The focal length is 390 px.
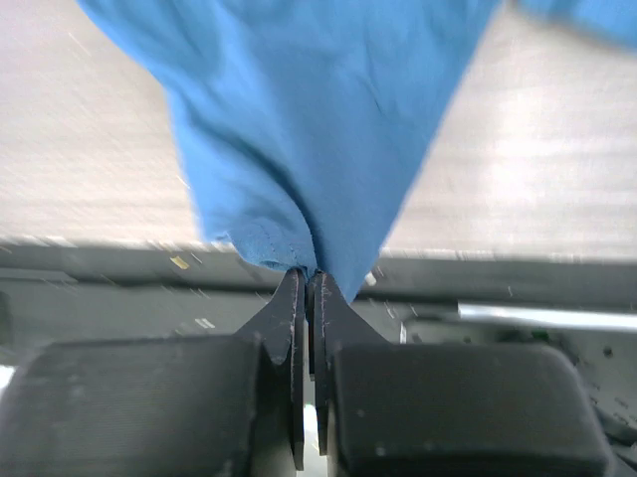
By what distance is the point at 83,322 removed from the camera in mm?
390

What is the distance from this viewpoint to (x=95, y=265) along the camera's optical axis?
1.225 ft

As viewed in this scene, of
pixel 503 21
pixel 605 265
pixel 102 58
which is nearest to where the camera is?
pixel 503 21

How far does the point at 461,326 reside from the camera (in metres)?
0.309

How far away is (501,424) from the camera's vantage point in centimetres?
3.0

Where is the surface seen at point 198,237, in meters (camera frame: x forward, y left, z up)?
(0.343, 0.107, 0.001)

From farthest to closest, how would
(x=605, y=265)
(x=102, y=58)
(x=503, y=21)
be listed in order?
(x=102, y=58)
(x=605, y=265)
(x=503, y=21)

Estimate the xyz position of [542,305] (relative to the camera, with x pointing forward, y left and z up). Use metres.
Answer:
(0.310, -0.179, -0.054)

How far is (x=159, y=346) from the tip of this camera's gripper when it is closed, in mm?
116

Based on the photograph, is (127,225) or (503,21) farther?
(127,225)

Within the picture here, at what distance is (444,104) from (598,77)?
3.93 inches

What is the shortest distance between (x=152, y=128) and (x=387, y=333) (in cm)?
26.4

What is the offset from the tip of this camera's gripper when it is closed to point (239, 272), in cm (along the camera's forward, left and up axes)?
(19.7, 6.9, -1.3)

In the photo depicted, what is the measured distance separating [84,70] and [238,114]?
16.9 centimetres

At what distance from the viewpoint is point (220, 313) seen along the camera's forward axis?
0.356 m

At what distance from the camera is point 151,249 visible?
1.169ft

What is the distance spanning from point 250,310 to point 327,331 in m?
0.273

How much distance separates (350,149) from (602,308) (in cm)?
22.9

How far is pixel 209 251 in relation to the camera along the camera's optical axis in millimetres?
346

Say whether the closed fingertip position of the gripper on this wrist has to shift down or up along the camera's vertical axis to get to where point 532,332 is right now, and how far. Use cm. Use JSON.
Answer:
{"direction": "down", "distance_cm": 5.4}

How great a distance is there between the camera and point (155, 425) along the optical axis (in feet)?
0.099

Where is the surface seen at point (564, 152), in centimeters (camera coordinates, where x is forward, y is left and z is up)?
(27.1, -17.2, 6.0)

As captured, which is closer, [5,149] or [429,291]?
[429,291]

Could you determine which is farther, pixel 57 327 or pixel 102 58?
pixel 57 327

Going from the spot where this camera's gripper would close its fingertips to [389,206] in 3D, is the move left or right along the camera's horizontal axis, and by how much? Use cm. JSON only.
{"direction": "right", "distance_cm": 5.2}

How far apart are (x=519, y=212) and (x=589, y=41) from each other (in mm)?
119

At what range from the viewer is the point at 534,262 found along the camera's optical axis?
30.3cm
